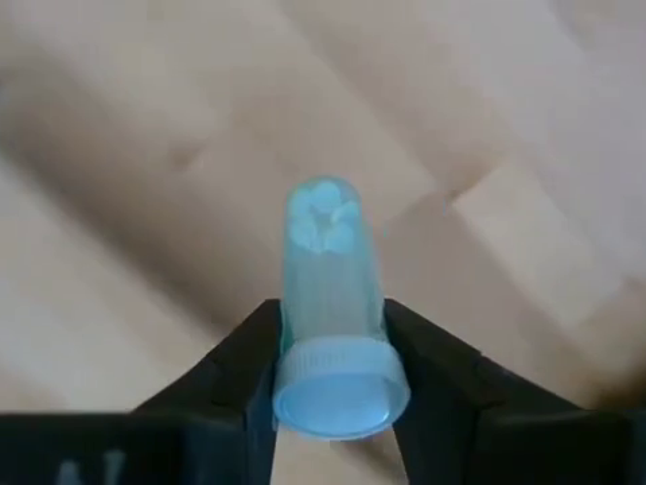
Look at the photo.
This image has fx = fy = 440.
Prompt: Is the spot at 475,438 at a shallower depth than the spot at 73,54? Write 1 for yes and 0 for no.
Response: 1

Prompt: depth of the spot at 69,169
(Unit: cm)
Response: 23.0 cm

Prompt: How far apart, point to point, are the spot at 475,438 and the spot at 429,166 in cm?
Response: 18.6 cm

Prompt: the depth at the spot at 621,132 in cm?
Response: 22.7 cm

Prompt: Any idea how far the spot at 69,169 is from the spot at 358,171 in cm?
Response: 15.8 cm

